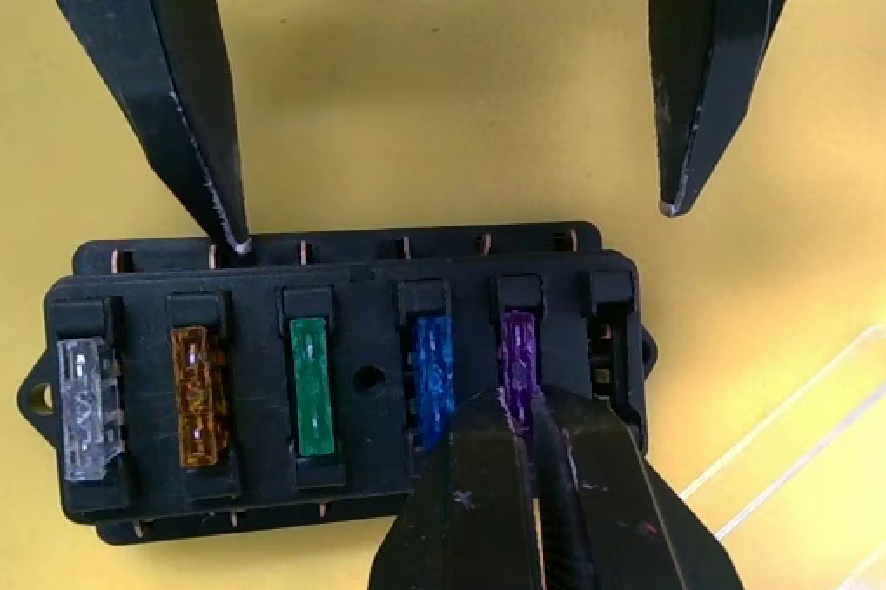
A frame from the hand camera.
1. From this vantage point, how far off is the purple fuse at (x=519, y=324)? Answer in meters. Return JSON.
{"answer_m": 0.104}
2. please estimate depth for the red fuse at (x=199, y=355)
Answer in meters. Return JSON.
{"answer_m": 0.096}
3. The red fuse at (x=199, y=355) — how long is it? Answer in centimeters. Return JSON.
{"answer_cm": 2.0}
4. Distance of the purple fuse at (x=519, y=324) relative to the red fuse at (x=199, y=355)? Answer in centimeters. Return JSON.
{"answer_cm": 4.7}
